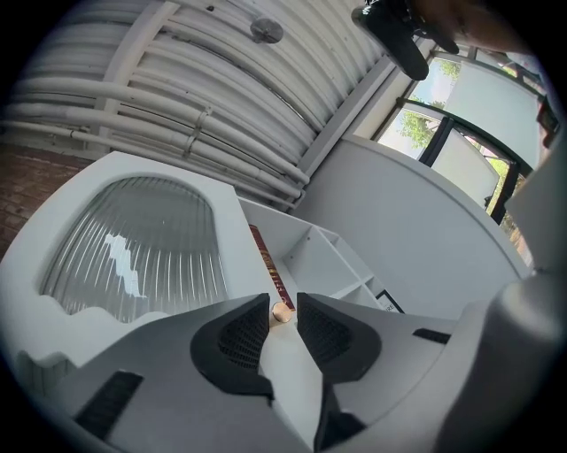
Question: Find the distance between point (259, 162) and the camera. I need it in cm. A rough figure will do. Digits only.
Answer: 121

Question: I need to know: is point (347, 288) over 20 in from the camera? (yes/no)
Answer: No

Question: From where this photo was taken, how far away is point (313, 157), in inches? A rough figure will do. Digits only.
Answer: 52

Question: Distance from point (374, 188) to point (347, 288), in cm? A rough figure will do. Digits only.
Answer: 98

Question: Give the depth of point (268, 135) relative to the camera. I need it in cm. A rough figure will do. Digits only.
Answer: 114

